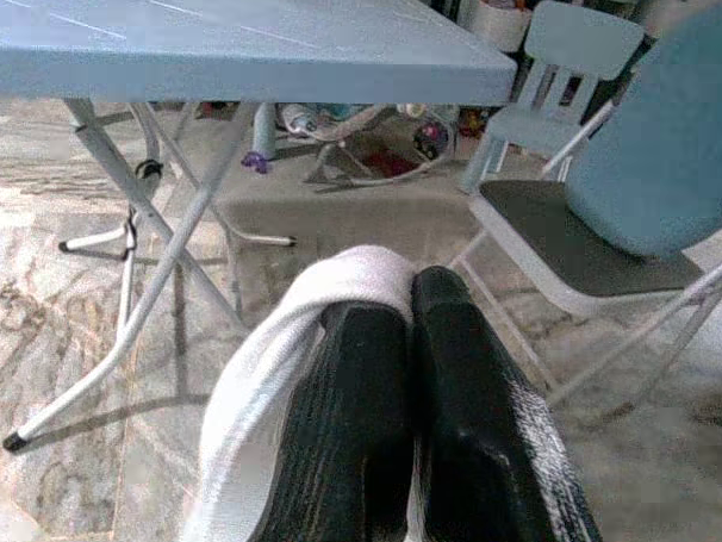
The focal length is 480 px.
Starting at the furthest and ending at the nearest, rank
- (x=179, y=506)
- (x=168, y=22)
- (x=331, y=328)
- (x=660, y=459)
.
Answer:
1. (x=660, y=459)
2. (x=179, y=506)
3. (x=168, y=22)
4. (x=331, y=328)

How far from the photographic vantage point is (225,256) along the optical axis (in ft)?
4.146

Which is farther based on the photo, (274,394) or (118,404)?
(118,404)

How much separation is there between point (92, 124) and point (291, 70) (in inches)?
13.58

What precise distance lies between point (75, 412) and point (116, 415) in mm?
71

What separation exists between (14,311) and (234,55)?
2.966 ft

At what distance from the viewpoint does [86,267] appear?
115.3 centimetres

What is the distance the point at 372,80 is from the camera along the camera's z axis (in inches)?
19.22

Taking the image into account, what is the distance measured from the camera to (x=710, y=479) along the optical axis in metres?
1.032

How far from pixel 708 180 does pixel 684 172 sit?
0.039m

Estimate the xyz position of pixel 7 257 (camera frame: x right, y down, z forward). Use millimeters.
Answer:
(-838, -31, 1134)

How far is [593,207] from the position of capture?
94.3 centimetres

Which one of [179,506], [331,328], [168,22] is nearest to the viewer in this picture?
[331,328]

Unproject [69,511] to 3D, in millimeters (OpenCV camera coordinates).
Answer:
(-473, 391, 781)

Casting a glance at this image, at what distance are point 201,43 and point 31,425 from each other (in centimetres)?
73.9

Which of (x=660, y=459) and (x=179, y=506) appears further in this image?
(x=660, y=459)

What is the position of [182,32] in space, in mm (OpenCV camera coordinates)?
(-174, -233, 468)

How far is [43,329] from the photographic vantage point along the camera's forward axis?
1.007 m

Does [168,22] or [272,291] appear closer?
[168,22]

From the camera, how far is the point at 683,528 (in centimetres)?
93.1

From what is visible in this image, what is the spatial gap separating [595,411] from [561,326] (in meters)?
0.239

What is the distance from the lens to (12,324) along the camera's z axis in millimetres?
1004

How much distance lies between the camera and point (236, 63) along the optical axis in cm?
44.3
